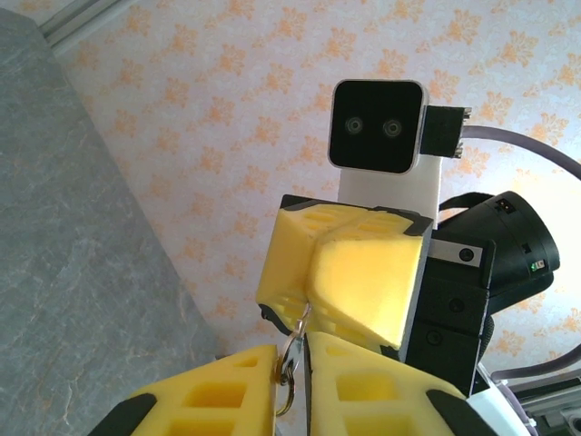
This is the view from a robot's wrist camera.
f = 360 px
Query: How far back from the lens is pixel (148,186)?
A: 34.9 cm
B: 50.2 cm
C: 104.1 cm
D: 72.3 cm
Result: D
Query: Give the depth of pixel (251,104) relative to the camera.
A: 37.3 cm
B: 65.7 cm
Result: B
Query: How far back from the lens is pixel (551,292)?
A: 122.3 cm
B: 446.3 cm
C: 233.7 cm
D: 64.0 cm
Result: D
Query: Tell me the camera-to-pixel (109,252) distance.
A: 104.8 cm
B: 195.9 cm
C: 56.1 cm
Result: C
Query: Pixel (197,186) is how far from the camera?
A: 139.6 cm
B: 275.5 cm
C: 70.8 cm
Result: C
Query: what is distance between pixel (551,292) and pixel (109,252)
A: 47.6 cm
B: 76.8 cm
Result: B
